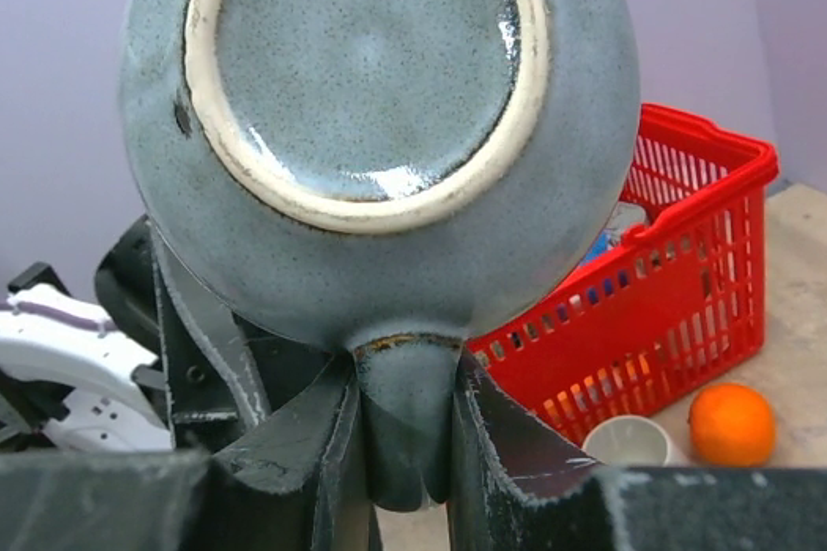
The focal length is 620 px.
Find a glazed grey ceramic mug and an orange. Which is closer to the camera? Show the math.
Glazed grey ceramic mug: pixel (380, 84), depth ≈ 8.9 cm
Orange: pixel (730, 414), depth ≈ 54.2 cm
Depths: 8.9 < 54.2
Closer: glazed grey ceramic mug
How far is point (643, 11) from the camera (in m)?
0.752
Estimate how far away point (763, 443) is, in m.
0.535
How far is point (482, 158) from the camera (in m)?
0.088
